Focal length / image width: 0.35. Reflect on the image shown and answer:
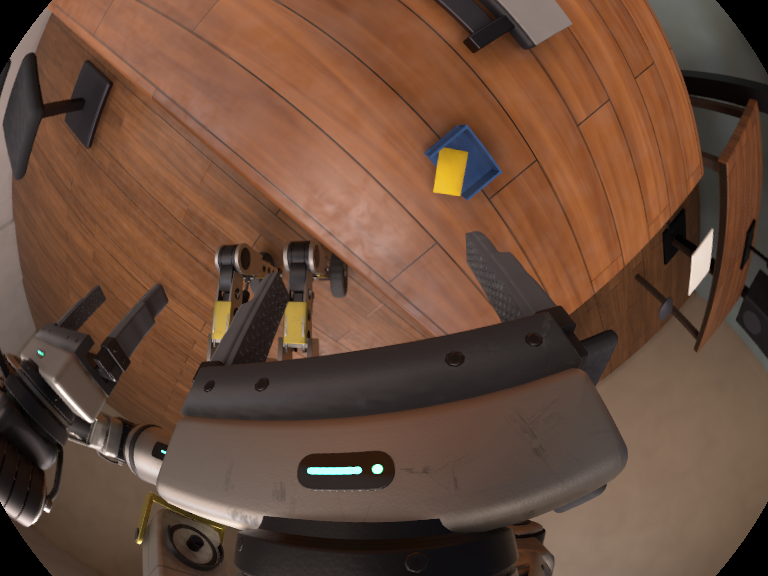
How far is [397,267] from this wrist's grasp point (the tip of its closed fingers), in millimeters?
253

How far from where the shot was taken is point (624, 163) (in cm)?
29.4

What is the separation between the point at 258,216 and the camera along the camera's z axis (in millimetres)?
1083

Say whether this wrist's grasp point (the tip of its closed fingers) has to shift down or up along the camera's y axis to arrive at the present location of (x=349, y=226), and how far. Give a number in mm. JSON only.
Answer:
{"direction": "up", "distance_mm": 74}

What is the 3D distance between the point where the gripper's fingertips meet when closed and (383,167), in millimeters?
221

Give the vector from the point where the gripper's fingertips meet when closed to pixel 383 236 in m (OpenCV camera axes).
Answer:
(0.006, -0.061, 0.222)

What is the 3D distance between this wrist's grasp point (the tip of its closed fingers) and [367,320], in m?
1.30

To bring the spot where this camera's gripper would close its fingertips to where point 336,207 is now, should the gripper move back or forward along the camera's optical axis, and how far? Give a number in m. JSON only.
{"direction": "forward", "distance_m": 0.195}

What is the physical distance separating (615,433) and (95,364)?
0.858 ft

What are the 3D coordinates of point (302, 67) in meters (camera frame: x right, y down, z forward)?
(-0.101, -0.274, 0.238)

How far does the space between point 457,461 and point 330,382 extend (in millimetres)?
35

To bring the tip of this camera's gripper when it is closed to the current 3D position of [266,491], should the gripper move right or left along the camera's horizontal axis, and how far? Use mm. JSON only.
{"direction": "left", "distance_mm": 16}

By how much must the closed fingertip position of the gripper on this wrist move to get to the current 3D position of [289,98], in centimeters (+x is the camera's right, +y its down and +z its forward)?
(-11.2, -22.7, 10.8)

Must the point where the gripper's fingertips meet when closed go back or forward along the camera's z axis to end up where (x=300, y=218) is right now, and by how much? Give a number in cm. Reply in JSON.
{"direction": "forward", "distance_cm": 20.1}

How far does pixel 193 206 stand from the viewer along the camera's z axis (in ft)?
3.35

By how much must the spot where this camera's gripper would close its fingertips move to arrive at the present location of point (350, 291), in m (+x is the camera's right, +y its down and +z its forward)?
(-0.161, 0.030, 1.172)

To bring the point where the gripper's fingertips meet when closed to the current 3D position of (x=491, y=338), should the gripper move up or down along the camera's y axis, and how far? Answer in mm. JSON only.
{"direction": "down", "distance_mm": 25}

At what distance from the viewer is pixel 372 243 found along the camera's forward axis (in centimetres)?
37.9

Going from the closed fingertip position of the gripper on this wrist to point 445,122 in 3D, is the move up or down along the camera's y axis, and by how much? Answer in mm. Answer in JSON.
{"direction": "up", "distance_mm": 199}

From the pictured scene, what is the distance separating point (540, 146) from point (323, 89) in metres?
0.31
